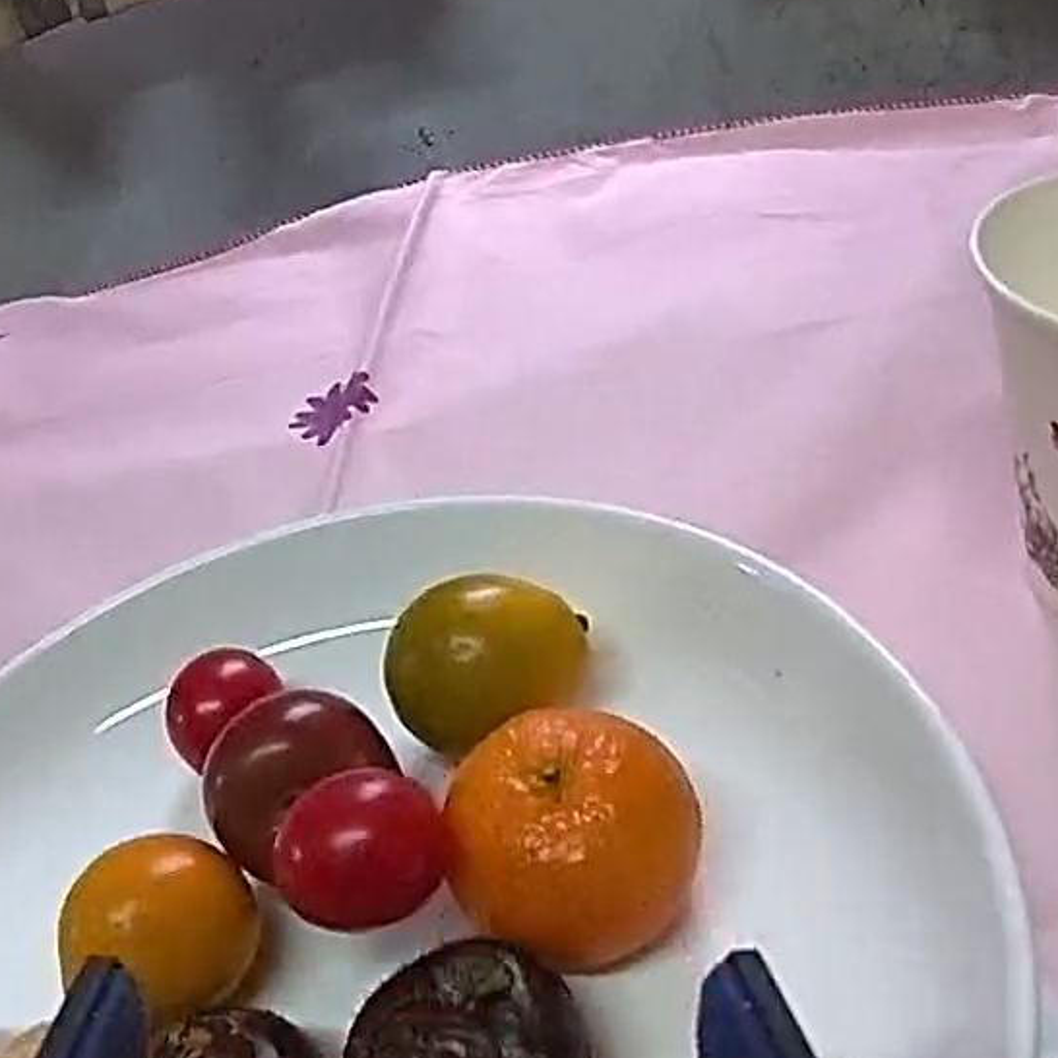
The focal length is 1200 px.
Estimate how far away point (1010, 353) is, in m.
0.202
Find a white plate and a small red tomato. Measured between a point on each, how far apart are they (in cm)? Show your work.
White plate: at (857, 861), depth ≈ 20.2 cm
Small red tomato: at (363, 843), depth ≈ 19.1 cm
Difference in the image plane ≈ 8.7 cm
Depth difference = 20.2 - 19.1 = 1.1 cm
Total distance = √(difference in the image plane² + depth difference²) = √(8.7² + 1.1²) = 8.8 cm
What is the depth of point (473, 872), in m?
0.202
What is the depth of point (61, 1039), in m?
0.102
